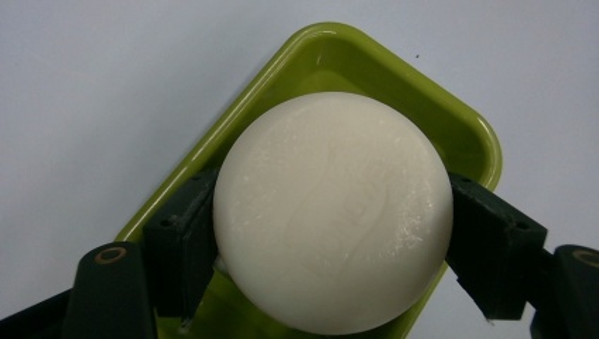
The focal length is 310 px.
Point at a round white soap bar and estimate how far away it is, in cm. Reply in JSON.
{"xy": [334, 205], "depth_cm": 7.3}
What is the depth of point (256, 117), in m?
0.12
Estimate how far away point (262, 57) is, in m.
0.15
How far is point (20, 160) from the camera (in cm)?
13.3
